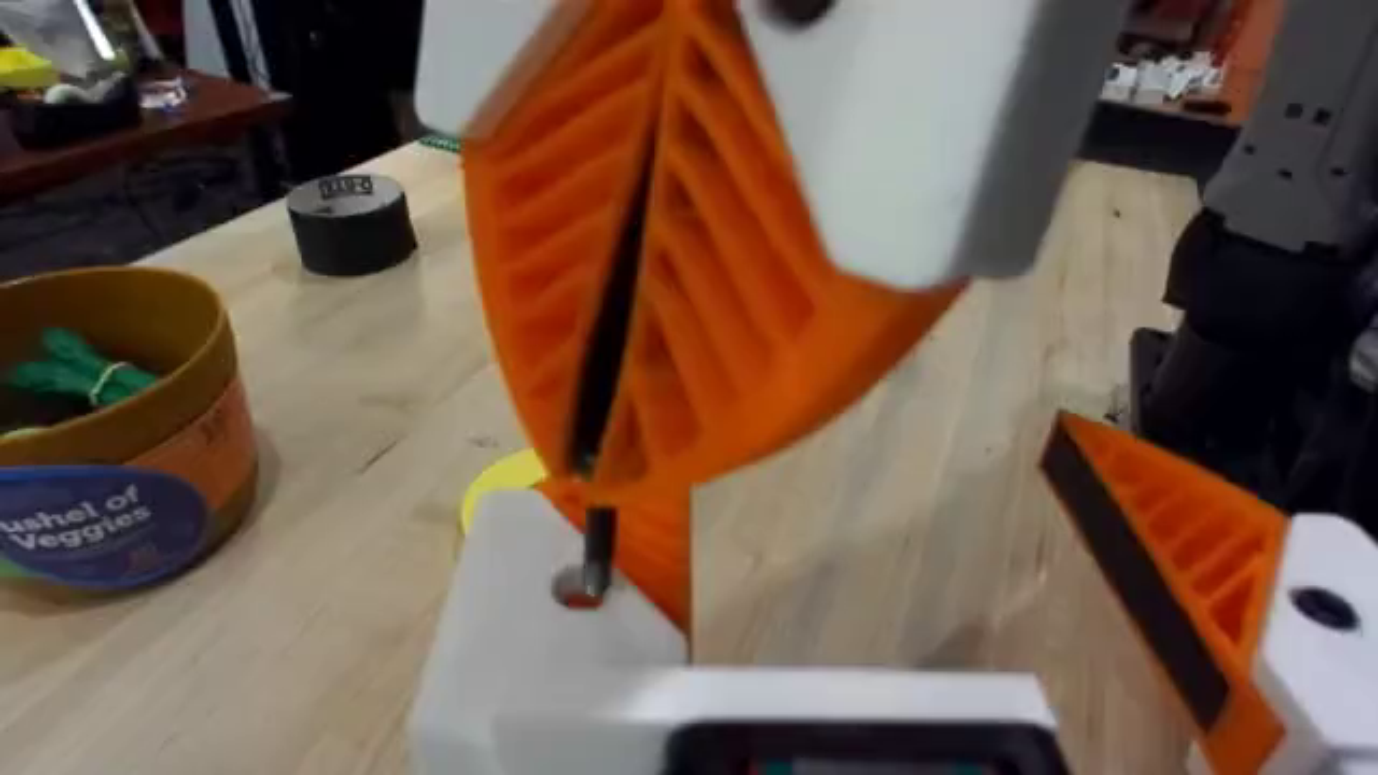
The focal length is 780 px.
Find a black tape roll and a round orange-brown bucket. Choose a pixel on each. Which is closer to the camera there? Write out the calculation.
Black tape roll: pixel (352, 218), depth ~ 57.0 cm
Round orange-brown bucket: pixel (125, 481), depth ~ 30.9 cm
Compare the depths: 30.9 < 57.0
Closer to the camera: round orange-brown bucket
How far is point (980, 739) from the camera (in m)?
0.10
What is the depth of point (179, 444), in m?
0.32
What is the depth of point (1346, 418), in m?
0.36
